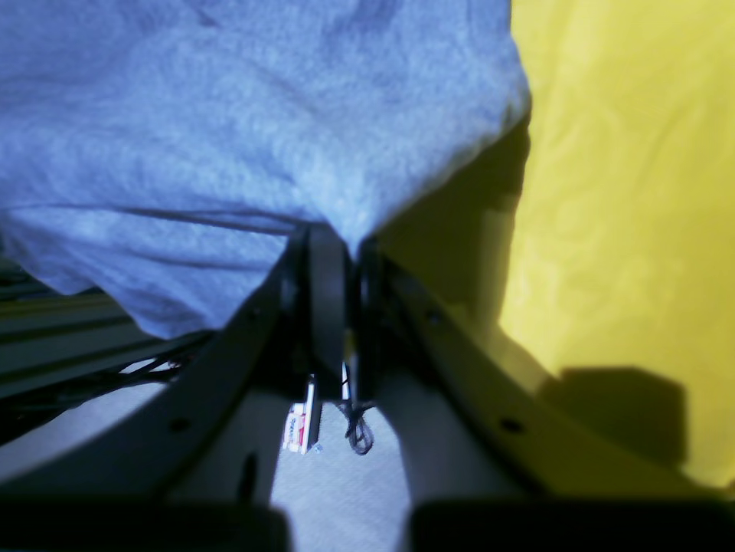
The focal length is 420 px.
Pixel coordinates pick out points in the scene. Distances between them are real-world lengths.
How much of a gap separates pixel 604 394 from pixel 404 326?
163mm

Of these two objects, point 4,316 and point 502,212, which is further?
point 4,316

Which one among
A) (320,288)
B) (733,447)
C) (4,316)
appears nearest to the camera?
(320,288)

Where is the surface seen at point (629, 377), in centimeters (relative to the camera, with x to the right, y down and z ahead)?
(12.0, 4.7, 20.1)

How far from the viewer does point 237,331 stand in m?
0.080

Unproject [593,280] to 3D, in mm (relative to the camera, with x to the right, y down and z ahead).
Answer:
(105, 2, 202)

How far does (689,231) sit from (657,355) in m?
0.057

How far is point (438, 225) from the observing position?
216 millimetres

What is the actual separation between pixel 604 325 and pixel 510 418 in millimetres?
167

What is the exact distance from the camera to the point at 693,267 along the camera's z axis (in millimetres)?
194

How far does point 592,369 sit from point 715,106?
12.6cm

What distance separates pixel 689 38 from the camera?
0.191 m

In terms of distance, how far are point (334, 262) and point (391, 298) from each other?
0.050 feet

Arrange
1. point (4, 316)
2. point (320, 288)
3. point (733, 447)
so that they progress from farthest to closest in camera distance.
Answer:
point (4, 316) > point (733, 447) > point (320, 288)

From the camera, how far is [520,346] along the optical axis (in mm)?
211

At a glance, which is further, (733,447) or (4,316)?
(4,316)

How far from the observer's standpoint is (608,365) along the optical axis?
0.665 feet

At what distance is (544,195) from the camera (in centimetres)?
20.6

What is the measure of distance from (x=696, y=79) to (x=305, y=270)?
0.202 metres

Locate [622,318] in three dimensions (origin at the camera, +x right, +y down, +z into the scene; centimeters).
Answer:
(11.7, 2.0, 20.1)

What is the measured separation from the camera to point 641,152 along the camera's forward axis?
0.197 m

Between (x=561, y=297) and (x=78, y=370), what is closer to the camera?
(x=561, y=297)

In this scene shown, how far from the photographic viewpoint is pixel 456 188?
0.214 m
